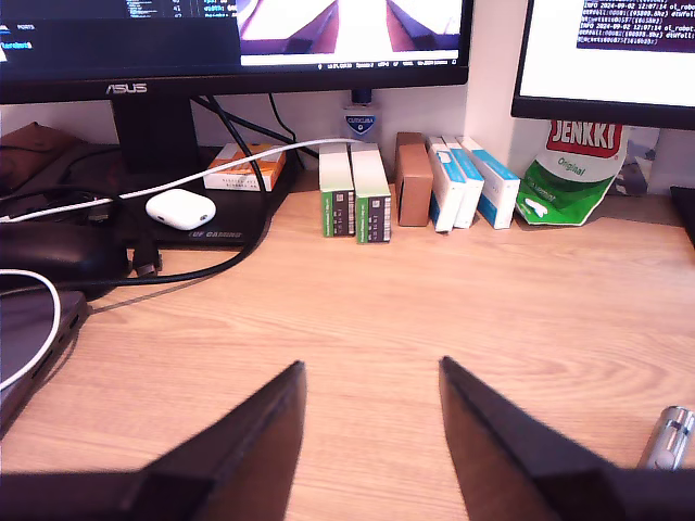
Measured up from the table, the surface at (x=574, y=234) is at 0 centimetres.
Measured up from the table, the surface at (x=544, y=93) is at 13 centimetres.
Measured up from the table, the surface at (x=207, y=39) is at 17 centimetres.
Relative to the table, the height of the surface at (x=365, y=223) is 2 centimetres.
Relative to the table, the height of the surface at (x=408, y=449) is 0 centimetres.
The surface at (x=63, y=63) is 16 centimetres above the table.
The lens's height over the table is 22 centimetres.
